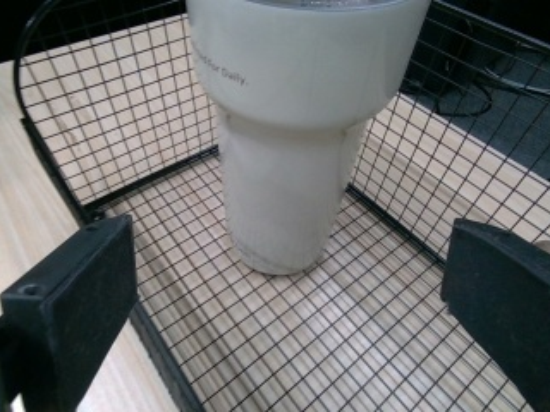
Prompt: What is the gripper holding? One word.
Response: Nothing

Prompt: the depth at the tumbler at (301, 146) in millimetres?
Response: About 169 millimetres.

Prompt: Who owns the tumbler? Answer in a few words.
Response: Can't tell from the photo.

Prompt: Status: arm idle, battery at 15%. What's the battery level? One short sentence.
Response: The battery is at 15%.

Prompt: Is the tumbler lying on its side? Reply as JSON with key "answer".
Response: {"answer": "no"}

